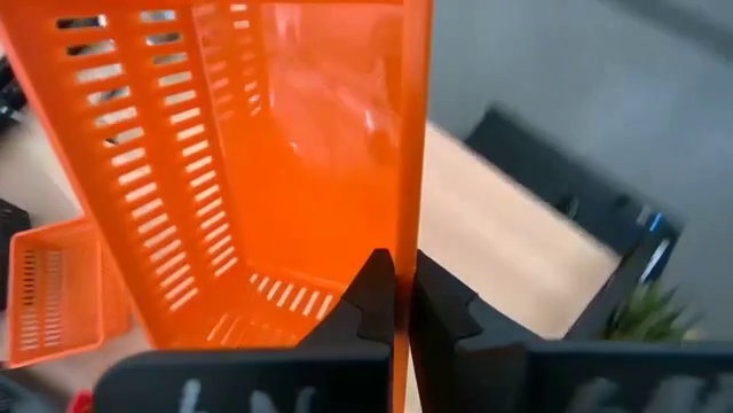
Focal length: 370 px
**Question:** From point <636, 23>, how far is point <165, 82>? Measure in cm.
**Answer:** About 153.5 centimetres.

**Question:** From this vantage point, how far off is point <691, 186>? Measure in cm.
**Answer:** About 108.0 centimetres.

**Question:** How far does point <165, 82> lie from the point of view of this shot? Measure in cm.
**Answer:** About 15.7 centimetres.

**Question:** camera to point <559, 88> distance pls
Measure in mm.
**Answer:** About 1192 millimetres.

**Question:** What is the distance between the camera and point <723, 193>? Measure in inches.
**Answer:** About 41.8 inches.

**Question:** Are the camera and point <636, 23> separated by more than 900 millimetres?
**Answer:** Yes.

